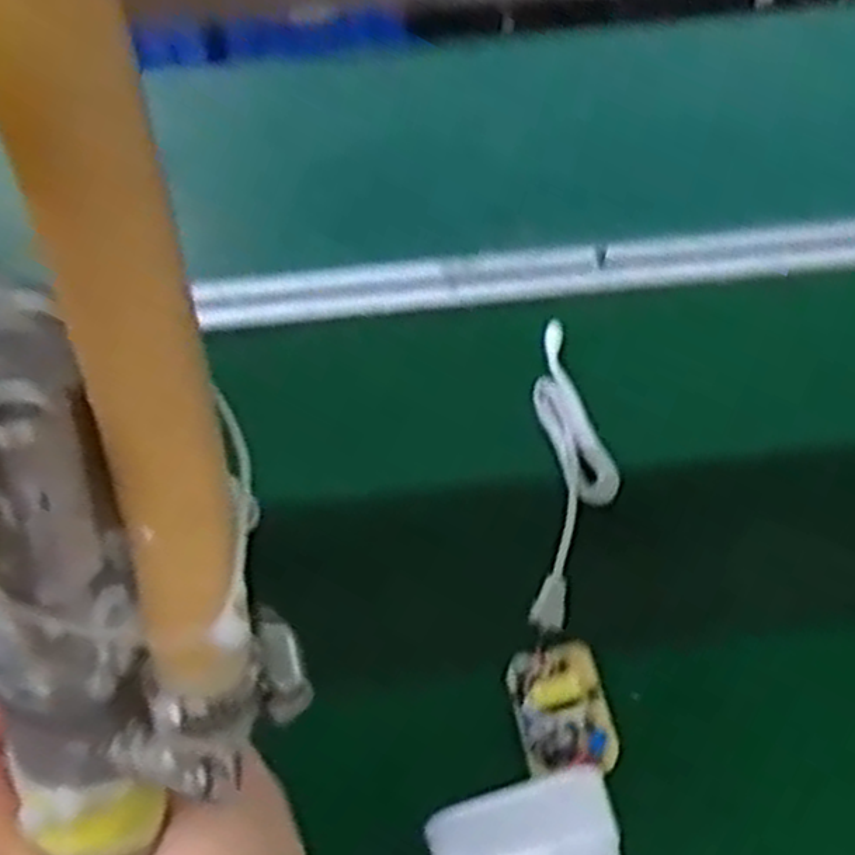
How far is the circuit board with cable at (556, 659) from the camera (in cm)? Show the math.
Opposite edges: (559, 320), (556, 773)
True size ≈ 22.0 cm
Apparent size = √((559 − 556)² + (773 − 320)²) = 453 px
Focal length ≈ 1100 px
Distance = focal length × true size ÷ apparent size = 1100 × 22.0 ÷ 453 = 53.4 cm
